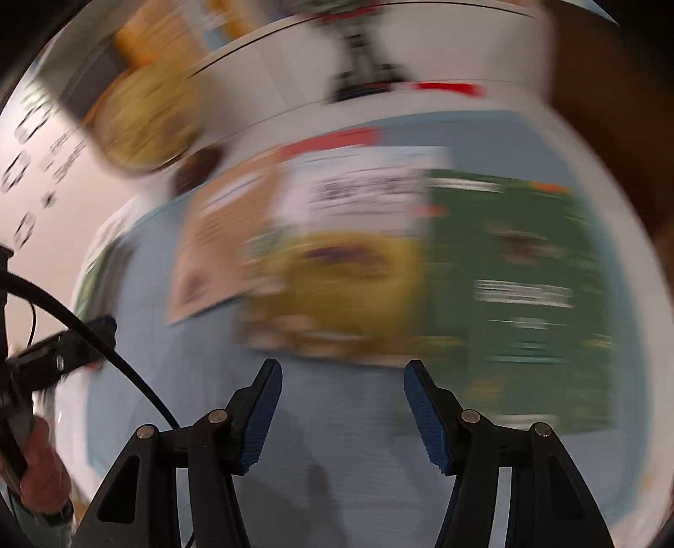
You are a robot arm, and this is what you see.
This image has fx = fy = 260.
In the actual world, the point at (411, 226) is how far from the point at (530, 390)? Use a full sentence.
The estimated distance from the point at (530, 390) to the point at (411, 226) is 15.1 cm.
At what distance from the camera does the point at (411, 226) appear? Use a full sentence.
The camera sees the point at (411, 226) at a depth of 19.7 cm.
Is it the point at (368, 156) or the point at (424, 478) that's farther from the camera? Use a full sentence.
Seen from the camera, of the point at (368, 156) and the point at (424, 478) the further one is the point at (368, 156).
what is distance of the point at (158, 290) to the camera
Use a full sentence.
As far as I can tell, the point at (158, 290) is 27.5 cm from the camera.
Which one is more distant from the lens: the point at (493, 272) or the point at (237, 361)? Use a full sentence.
Between the point at (493, 272) and the point at (237, 361), the one lying at greater depth is the point at (237, 361).
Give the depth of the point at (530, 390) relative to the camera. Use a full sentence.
The distance from the camera to the point at (530, 390) is 12.6 cm.
